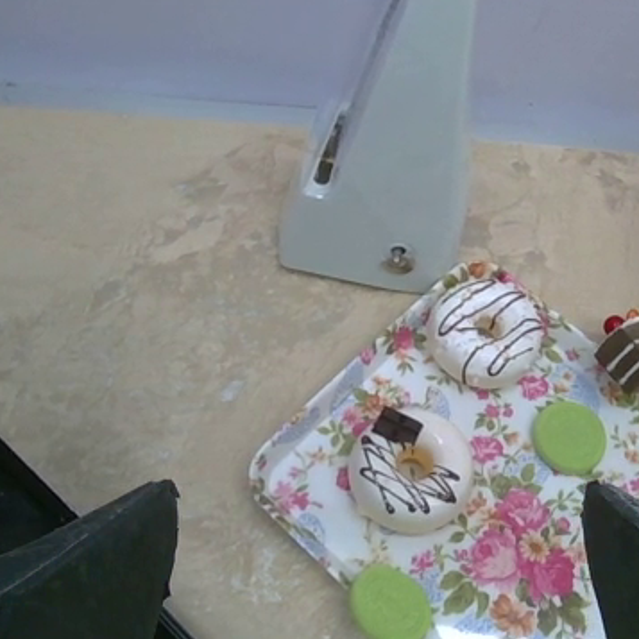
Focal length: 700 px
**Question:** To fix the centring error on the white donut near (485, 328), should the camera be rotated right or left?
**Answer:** Right.

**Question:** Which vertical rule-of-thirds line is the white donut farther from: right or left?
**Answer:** Left.

